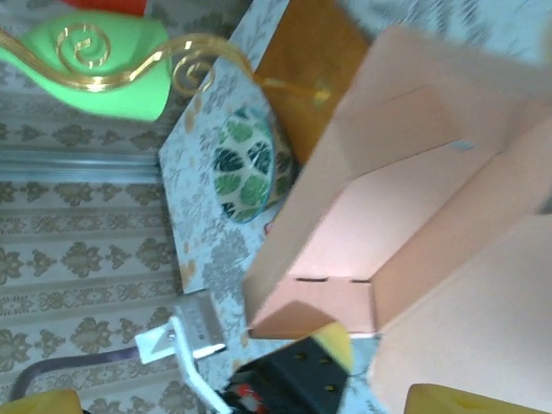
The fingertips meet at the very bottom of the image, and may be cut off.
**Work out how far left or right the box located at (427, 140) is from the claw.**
Right by 8.0 centimeters

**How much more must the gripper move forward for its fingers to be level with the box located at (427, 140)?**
About 10.6 centimeters

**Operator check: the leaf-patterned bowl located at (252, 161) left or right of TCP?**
Right

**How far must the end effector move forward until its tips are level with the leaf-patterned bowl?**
About 41.9 centimeters

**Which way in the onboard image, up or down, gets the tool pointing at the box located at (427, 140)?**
Up

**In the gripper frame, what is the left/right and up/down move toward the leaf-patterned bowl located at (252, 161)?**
Right by 1.9 centimeters, then down by 3.9 centimeters

